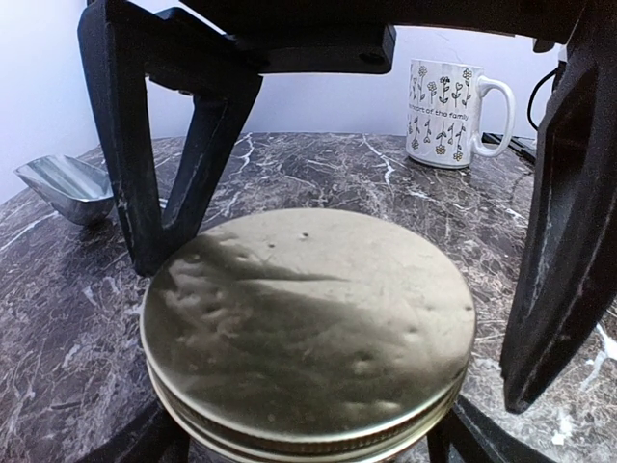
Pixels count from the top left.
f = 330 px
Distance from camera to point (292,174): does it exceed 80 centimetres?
no
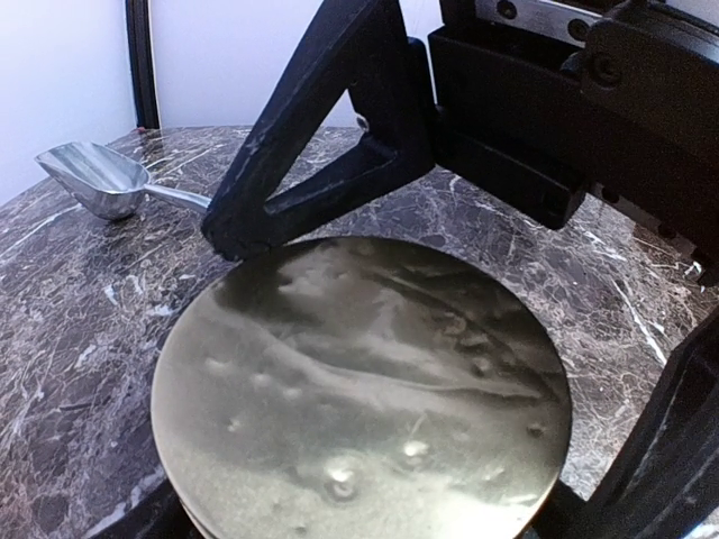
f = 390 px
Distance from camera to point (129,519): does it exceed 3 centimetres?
yes
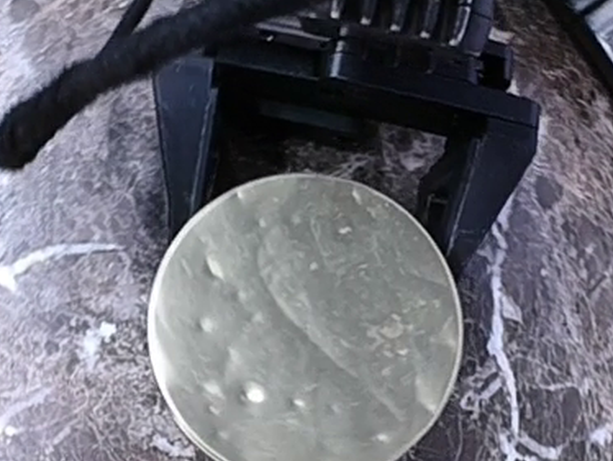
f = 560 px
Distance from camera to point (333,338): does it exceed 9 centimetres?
yes
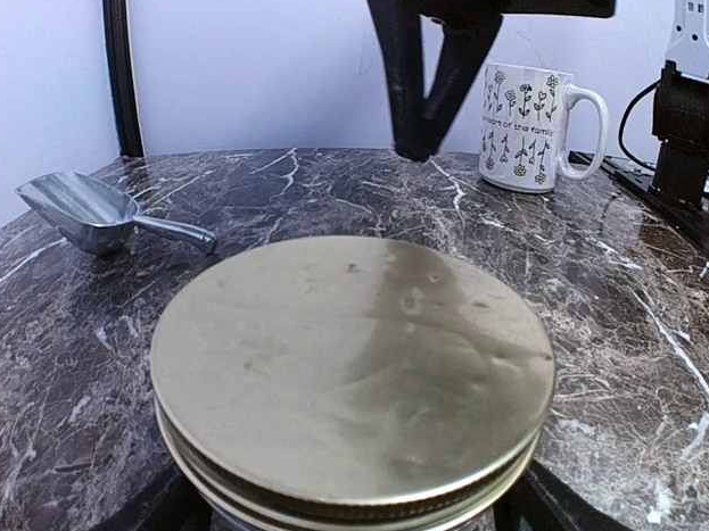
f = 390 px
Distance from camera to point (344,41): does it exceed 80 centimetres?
no
